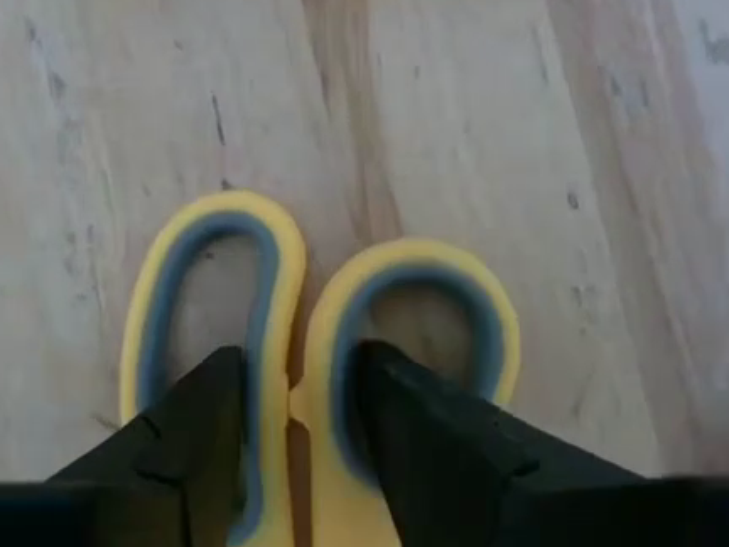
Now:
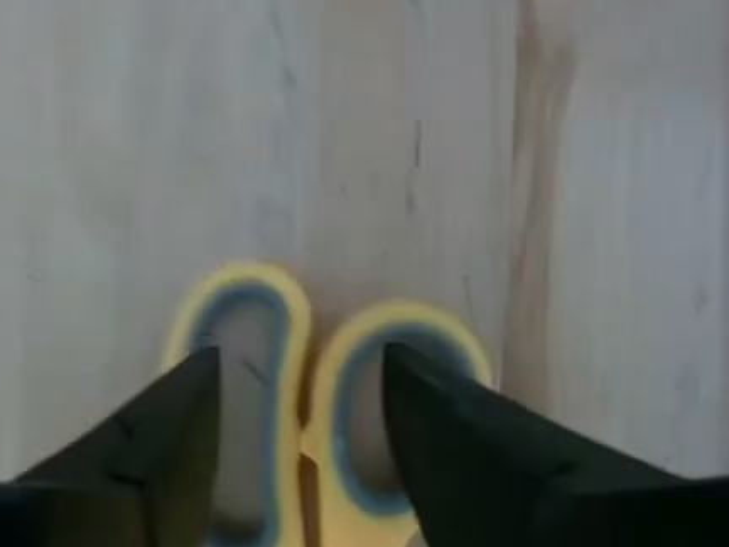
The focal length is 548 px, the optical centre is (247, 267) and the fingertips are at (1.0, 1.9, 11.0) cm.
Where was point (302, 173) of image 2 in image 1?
[100, 185]
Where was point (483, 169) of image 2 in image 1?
[295, 122]
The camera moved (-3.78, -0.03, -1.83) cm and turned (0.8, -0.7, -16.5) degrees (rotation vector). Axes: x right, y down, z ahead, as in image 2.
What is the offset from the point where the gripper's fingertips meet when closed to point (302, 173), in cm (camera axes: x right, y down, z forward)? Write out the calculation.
Same point in image 1: (100, 185)
Lens distortion: small
Corrected for the turn = (100, 185) rotated by (-0.8, 0.7, 16.5) degrees = (135, 156)
Disparity in x = 135 - 302 = -167 px
Pixels from centre = 135 - 247 = -112 px
Depth = (focal length * move right - pixels from centre * move ahead) / disparity = (548 * (-3.78) - (-112) * (-1.83)) / (-167) = (-2071.44 - 204.96) / (-167) = -2276.4 / (-167) = 13.6 cm
Right of the camera = (x - centre x) * depth / focal length = (302 - 247) * 13.6 / 548 = 1.4 cm
Down from the camera = (y - centre y) * depth / focal length = (173 - 267) * 13.6 / 548 = -2.3 cm
Offset = (right, down, depth) - fingertips = (1.4, -2.3, 13.6) - (1.0, 1.9, 11.0) = (0.4, -4.2, 2.6) cm
Between the fingers? no
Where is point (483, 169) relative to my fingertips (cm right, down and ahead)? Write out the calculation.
Same point in image 1: (295, 122)
Lens distortion: small
Corrected for the turn = (295, 122) rotated by (-0.8, 0.7, 16.5) degrees = (340, 150)
Disparity in x = 340 - 483 = -143 px
Pixels from centre = 340 - 247 = 93 px
Depth = (focal length * move right - pixels from centre * move ahead) / disparity = (548 * (-3.78) - 93 * (-1.83)) / (-143) = (-2071.44 - (-170.19)) / (-143) = -1901.25 / (-143) = 13.3 cm
Right of the camera = (x - centre x) * depth / focal length = (483 - 247) * 13.3 / 548 = 5.7 cm
Down from the camera = (y - centre y) * depth / focal length = (169 - 267) * 13.3 / 548 = -2.4 cm
Offset = (right, down, depth) - fingertips = (5.7, -2.4, 13.3) - (1.0, 1.9, 11.0) = (4.7, -4.3, 2.3) cm
Between the fingers? no
